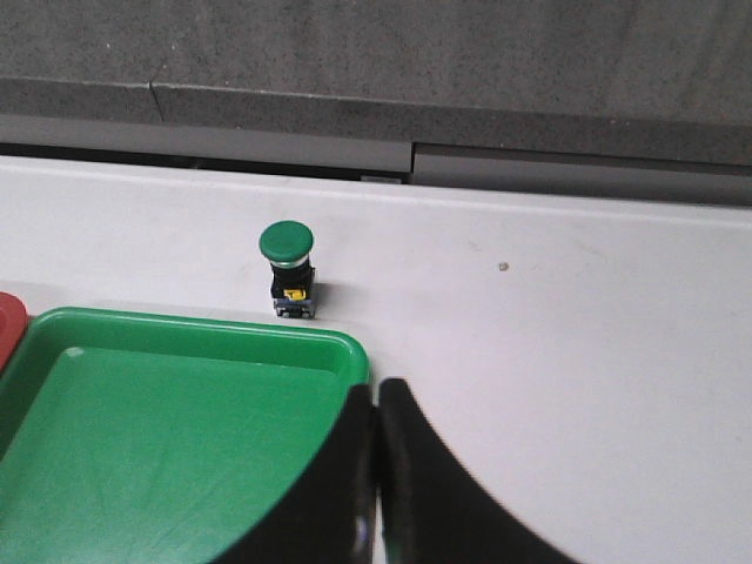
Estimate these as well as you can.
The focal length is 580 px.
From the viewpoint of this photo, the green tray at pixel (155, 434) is 393 millimeters away.
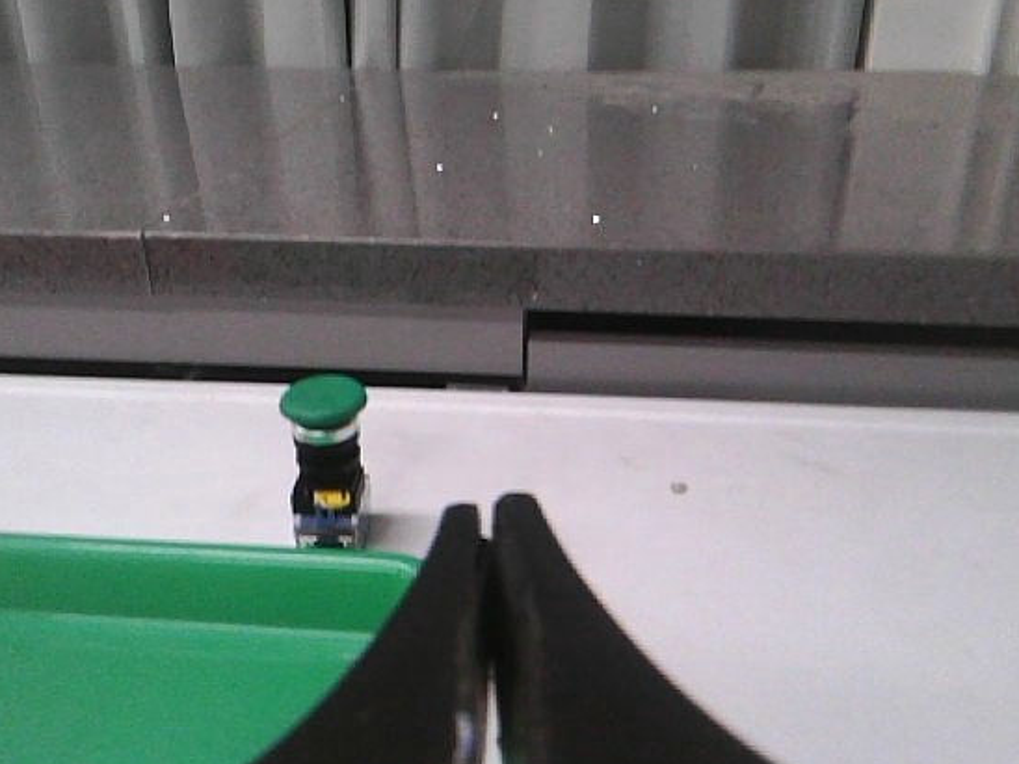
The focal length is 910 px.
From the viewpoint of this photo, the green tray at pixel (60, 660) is 363 millimeters away.
